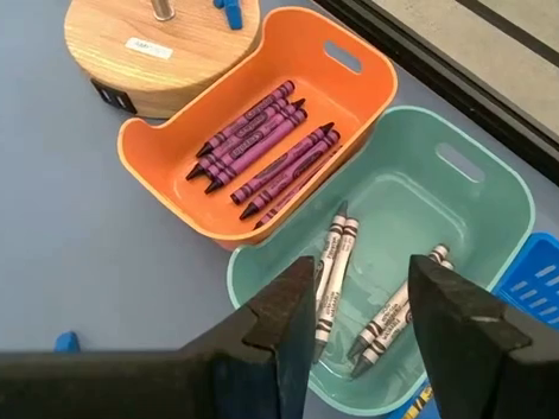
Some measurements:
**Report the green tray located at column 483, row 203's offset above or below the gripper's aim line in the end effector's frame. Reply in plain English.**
The TCP, moving up or down in the gripper's own frame to center on the green tray located at column 483, row 203, needs to go 2.3 cm down.

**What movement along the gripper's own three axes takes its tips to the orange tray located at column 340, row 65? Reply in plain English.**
That's 0.1 cm to the left, 5.6 cm up and 18.8 cm forward.

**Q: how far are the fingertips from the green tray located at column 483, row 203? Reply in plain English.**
I'd put it at 15.6 cm.

